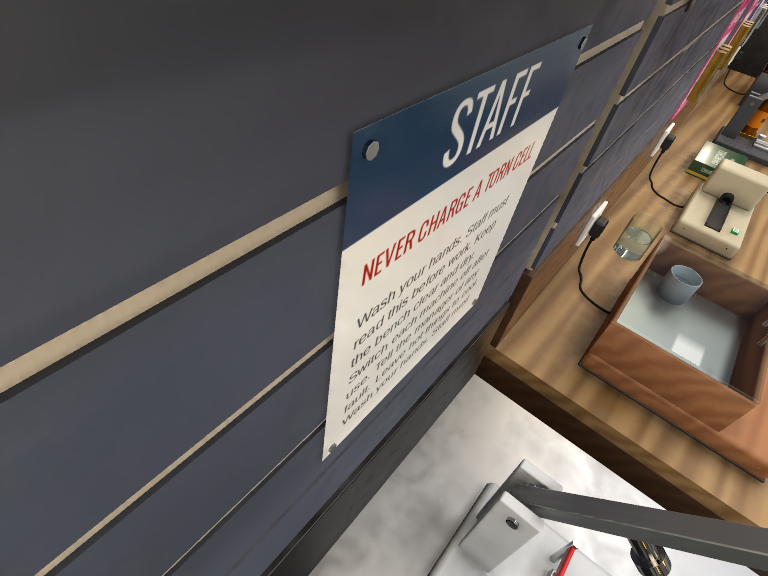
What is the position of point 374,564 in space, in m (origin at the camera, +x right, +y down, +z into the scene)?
(-0.013, 0.372, 0.619)

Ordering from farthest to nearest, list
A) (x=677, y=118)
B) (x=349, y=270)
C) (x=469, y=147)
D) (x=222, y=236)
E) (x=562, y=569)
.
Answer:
(x=677, y=118), (x=562, y=569), (x=469, y=147), (x=349, y=270), (x=222, y=236)

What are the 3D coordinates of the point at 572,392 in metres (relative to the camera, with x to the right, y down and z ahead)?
(0.351, 0.195, 0.858)

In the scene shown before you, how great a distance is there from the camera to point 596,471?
0.755 m

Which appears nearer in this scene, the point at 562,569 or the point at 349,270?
the point at 349,270

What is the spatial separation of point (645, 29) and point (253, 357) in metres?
0.552

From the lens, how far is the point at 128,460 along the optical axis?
16.5 cm

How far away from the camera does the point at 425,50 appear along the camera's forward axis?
172mm

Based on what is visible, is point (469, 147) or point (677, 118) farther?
point (677, 118)

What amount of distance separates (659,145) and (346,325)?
1449 mm

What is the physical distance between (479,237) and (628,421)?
25.62 inches

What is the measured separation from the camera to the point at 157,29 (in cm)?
9.4

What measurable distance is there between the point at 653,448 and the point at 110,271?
914 millimetres

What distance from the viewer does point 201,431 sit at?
194 mm

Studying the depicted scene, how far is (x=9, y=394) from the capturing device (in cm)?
11.4

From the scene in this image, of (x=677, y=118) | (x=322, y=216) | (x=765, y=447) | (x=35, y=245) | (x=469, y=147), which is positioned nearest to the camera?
(x=35, y=245)

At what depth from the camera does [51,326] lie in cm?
11.1

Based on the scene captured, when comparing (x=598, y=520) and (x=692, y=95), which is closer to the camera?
(x=598, y=520)

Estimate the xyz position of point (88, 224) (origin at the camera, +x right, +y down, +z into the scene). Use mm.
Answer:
(-67, -14, 105)

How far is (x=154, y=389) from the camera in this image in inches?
6.09

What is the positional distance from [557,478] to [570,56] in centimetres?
65.0

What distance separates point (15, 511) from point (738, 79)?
10.174 feet

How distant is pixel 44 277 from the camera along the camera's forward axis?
0.339ft
